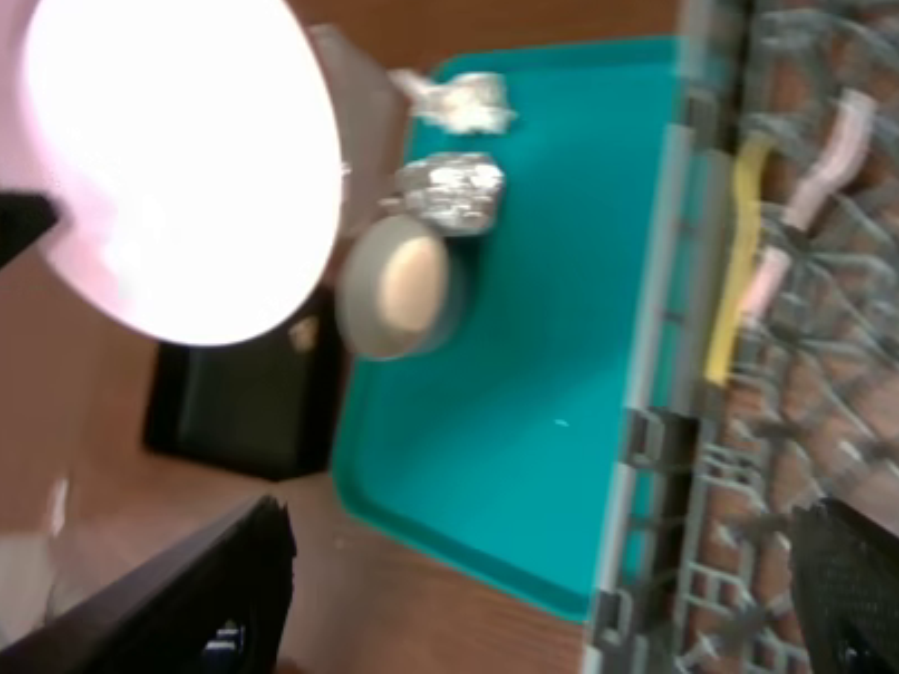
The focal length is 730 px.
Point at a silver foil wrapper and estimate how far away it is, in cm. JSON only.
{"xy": [449, 184], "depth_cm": 60.5}
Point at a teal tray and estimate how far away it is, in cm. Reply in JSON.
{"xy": [480, 431], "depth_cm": 56.4}
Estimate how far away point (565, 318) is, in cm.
54.2
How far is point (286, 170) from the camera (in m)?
0.276
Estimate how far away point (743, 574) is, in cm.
41.8
